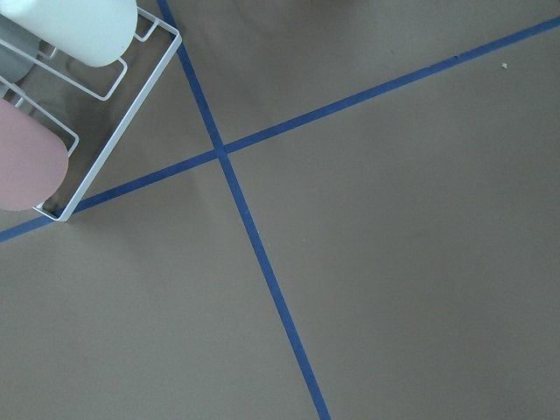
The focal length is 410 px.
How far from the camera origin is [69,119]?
41.3 cm

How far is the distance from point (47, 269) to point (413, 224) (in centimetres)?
36.5

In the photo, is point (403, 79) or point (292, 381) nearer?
point (292, 381)

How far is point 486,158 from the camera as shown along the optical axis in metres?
0.416

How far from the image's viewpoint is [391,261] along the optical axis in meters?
0.405

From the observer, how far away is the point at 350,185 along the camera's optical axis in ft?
1.351

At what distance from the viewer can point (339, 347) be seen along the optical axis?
39.6cm

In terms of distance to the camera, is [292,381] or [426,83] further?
[426,83]

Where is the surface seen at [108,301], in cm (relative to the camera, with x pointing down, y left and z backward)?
(8.7, 16.8, -39.8)

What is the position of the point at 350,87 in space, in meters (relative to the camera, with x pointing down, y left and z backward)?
(-0.129, -0.072, -0.421)

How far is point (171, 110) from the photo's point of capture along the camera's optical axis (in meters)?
0.417

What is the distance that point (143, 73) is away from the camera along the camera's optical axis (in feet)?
1.375

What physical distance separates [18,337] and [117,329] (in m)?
0.096

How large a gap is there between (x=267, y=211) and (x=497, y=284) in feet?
0.788

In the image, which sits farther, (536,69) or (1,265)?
(536,69)

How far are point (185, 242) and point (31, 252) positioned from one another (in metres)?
0.152

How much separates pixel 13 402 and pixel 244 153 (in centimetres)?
32.8

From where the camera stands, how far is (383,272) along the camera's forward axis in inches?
15.90

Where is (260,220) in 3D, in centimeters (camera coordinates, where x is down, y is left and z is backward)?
(0.8, 2.0, -40.8)

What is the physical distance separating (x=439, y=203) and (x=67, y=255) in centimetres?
37.4

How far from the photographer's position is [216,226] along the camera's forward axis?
1.333ft
